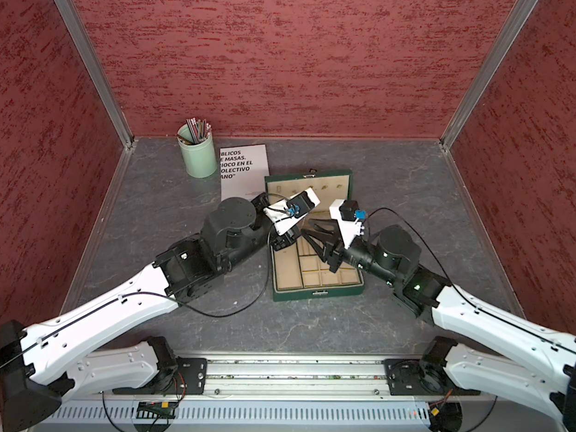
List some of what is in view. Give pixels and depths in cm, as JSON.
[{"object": "mint green pencil cup", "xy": [200, 160], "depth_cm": 108.7}, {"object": "coloured pencils bunch", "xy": [198, 130], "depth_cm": 106.3}]
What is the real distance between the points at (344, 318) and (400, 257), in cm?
35.9
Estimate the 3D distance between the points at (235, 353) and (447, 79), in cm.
101.5
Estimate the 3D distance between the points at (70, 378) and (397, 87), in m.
1.092
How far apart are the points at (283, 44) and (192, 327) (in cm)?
80.0
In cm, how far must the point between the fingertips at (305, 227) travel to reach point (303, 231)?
2.2
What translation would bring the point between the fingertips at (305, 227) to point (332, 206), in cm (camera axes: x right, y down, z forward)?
4.3, -5.4, -8.8
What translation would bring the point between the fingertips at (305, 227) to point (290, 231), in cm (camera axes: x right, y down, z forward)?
-4.0, -1.9, -15.5
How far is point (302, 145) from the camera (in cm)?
122.9
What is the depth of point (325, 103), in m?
1.148
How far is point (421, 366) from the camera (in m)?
0.689
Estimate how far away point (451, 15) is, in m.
0.914
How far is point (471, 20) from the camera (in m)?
0.927
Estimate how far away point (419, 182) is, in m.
1.120
